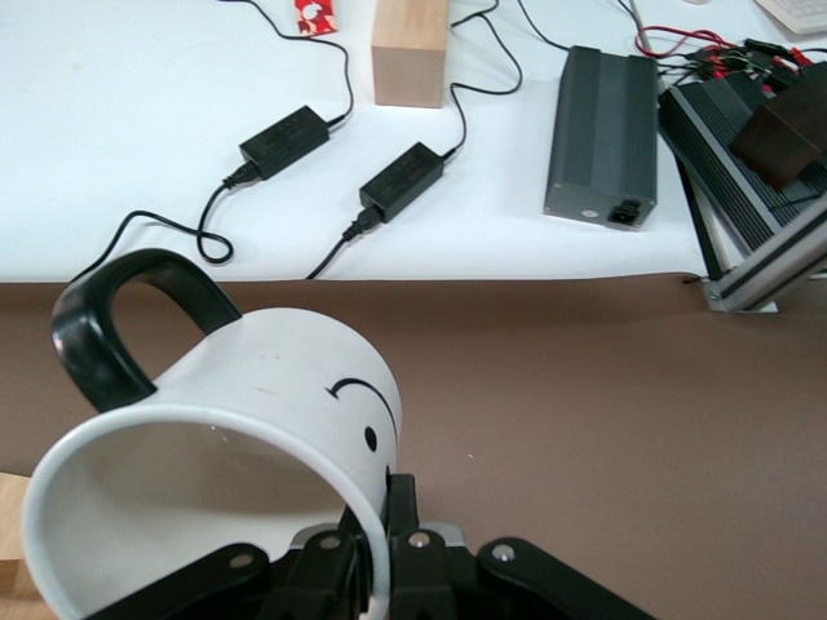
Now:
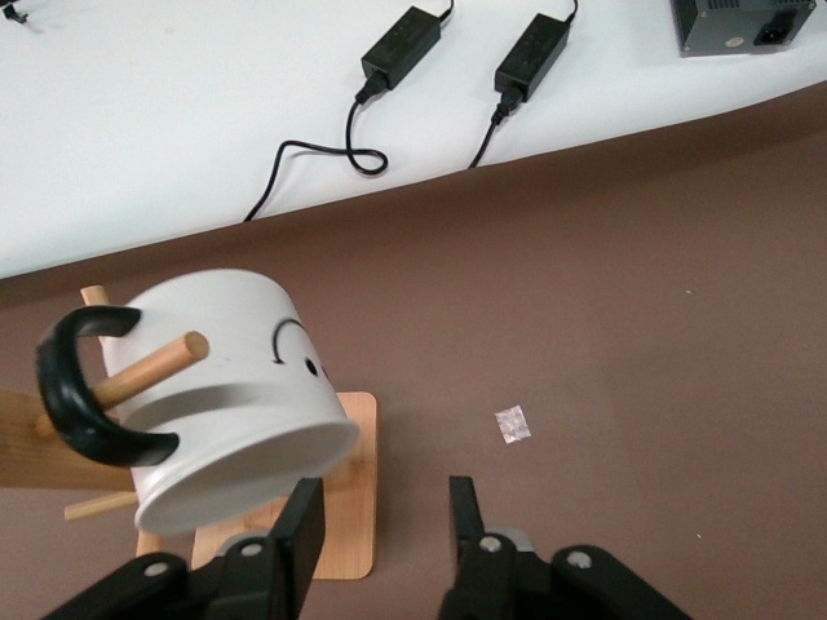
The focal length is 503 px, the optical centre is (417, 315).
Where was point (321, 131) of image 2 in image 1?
[182, 206]
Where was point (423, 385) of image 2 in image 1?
hidden
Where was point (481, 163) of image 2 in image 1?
[320, 276]
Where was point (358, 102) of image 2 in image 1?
[225, 186]
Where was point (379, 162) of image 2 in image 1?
[224, 251]
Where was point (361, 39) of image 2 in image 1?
[252, 124]
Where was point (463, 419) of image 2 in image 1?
hidden
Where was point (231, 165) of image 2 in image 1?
[82, 220]
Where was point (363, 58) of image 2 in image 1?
[241, 145]
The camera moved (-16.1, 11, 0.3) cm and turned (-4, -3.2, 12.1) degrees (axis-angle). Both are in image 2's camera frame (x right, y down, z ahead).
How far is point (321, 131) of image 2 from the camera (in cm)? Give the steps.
Same point in image 1: (182, 206)
Lens distortion: small
Without the rotation = (182, 206) rotated by (4, 3.2, -12.1) degrees = (191, 221)
Parallax in x = 191 - 321 = -130 px
Pixels from centre = 191 - 417 = -226 px
Depth = (focal length * move right - pixels from centre * move ahead) / parallax = (503 * (-16.1) - (-226) * 0.3) / (-130) = (-8098.3 - (-67.8)) / (-130) = -8030.5 / (-130) = 61.8 cm
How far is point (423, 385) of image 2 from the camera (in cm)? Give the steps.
Same point in image 1: hidden, so can't triangulate
Depth by eye: about 47.8 cm
